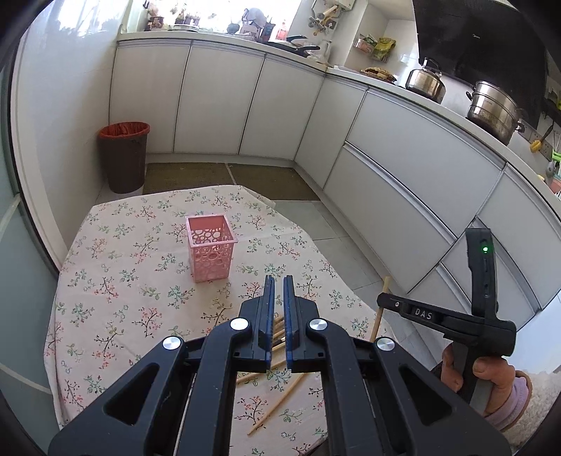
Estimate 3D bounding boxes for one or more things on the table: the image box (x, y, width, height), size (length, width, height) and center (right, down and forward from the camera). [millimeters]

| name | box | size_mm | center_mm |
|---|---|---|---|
| pink plastic basket | [186, 214, 52, 68] | [83, 79, 101] | [-129, 40, 376] |

